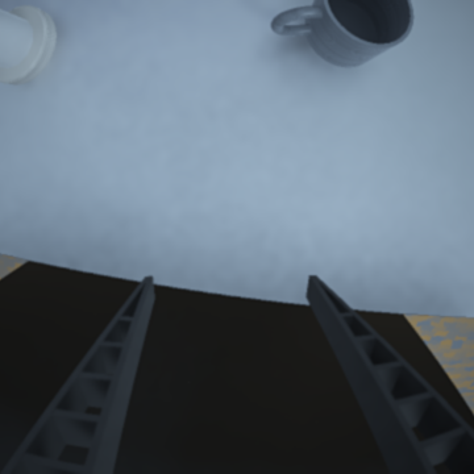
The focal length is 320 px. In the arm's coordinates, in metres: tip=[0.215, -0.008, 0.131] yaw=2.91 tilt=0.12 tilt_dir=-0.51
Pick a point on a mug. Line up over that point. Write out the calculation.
Mug: pixel (356, 20)
Spot straight below the gripper: (239, 196)
Gap right in the picture ≈ 0.108 m
Gap up in the picture ≈ 0.178 m
Picture right, in the arm's axes = (cos(yaw), sin(yaw)) = (cos(2.91), sin(2.91)) = (-0.973, 0.230)
Picture up, in the arm's axes = (-sin(yaw), cos(yaw)) = (-0.230, -0.973)
Move = gap right * picture right + gap up * picture up = 0.108 * (-0.973, 0.230) + 0.178 * (-0.230, -0.973) = (-0.146, -0.148) m
New position = tip + move = (0.215, -0.008) + (-0.146, -0.148) = (0.069, -0.156) m
Distance to move = sqrt((-0.146)^2 + (-0.148)^2) = 0.208 m
Already lined up (within 0.02 m)? 0.208 >= 0.02, so no
